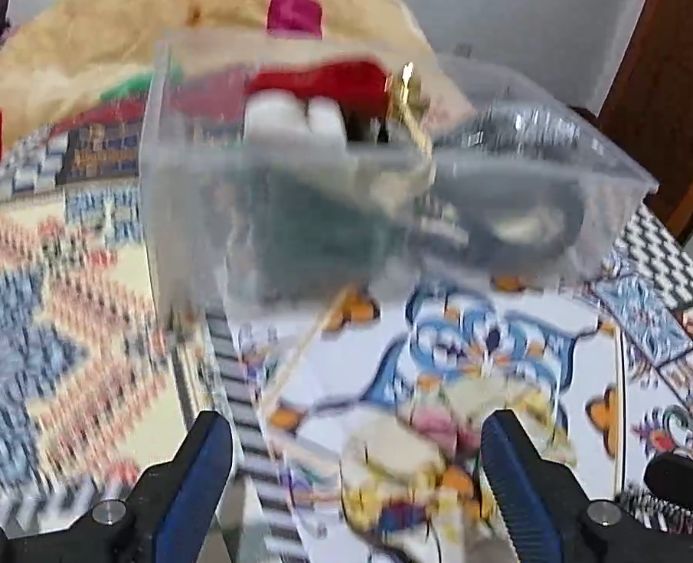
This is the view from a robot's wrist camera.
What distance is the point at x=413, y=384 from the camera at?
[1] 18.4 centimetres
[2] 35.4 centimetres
[1] 18.4 centimetres
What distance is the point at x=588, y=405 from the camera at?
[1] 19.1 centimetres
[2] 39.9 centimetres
[1] 19.1 centimetres
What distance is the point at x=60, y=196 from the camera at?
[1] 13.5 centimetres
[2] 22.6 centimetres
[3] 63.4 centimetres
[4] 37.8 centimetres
[2] 22.6 centimetres
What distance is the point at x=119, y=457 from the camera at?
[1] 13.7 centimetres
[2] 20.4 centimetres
[1] 13.7 centimetres
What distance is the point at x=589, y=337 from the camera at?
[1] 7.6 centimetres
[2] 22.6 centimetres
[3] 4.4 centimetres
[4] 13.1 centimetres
[2] 22.6 centimetres
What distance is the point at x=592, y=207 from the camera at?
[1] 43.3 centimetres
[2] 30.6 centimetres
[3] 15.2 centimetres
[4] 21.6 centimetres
[4] 21.6 centimetres
